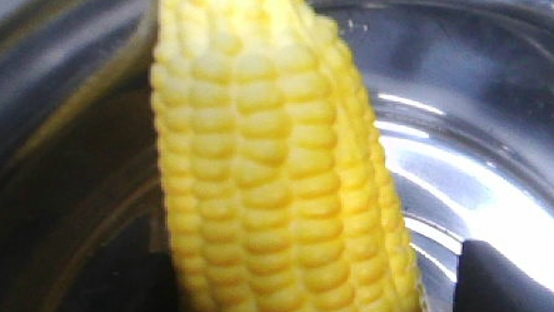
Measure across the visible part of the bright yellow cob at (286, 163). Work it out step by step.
Actual size ≈ 3.7 cm
Edges: (166, 193), (377, 142)
Size in the image = √((377 - 166)² + (193 - 142)²) = 217 px
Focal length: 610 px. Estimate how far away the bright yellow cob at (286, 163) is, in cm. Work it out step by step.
Distance from the camera = focal length × actual size / size in the image = 610 × 3.7 / 217 = 10.4 cm
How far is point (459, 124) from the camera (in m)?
0.170
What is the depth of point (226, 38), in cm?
9.6
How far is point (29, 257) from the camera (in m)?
0.146
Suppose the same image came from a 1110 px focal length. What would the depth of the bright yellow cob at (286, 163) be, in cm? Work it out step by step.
Distance from the camera = focal length × actual size / size in the image = 1110 × 3.7 / 217 = 18.9 cm
